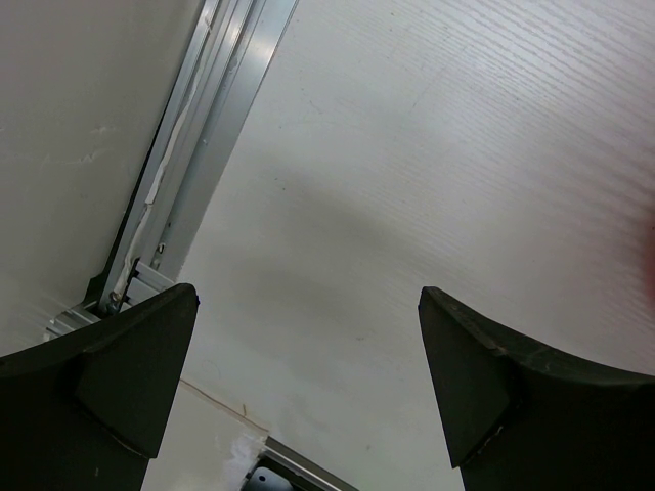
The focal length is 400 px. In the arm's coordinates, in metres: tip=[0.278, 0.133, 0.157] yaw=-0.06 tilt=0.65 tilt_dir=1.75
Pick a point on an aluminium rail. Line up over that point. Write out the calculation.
Aluminium rail: pixel (206, 134)
Going straight down, the gripper lands at: (350, 220)
Error right in the picture ≈ -0.119 m
Error up in the picture ≈ 0.062 m
Picture right, in the arm's axes = (cos(yaw), sin(yaw)) = (cos(-0.06), sin(-0.06)) = (0.998, -0.060)
Picture up, in the arm's axes = (-sin(yaw), cos(yaw)) = (0.060, 0.998)
Move = error right × picture right + error up × picture up = -0.119 × (0.998, -0.060) + 0.062 × (0.060, 0.998) = (-0.115, 0.069) m
New position = tip + move = (0.278, 0.133) + (-0.115, 0.069) = (0.163, 0.202) m
Length of the move = √((-0.115)² + 0.069²) = 0.134 m
Lined up before moving (within 0.02 m)? 0.134 ≥ 0.02, so no
